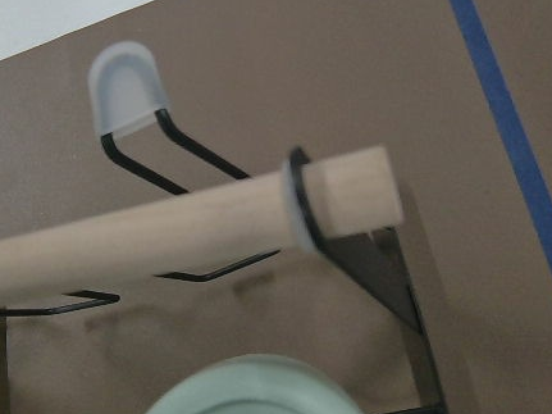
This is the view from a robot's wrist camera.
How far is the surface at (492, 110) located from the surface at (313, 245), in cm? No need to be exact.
20 cm.

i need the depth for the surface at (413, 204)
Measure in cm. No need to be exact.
28 cm.

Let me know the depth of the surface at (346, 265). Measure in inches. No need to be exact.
5 in.

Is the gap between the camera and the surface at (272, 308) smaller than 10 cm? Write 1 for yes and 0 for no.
0

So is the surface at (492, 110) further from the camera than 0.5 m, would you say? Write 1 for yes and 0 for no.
0

